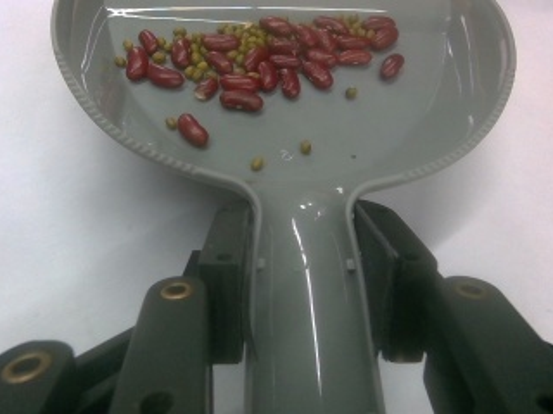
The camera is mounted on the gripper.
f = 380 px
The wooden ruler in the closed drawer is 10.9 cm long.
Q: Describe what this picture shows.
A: A dark gripper holds the handle of a grey scoop-like utensil containing red kidney beans and small green beans, above a plain white background.
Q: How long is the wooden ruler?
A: 10.9 cm long
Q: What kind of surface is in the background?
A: The background is a plain white surface.
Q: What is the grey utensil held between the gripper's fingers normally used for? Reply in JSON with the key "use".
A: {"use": "scooping, holding or serving food"}
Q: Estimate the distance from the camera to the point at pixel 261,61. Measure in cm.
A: approximately 17.7 cm
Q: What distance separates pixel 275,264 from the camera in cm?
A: approximately 8.8 cm
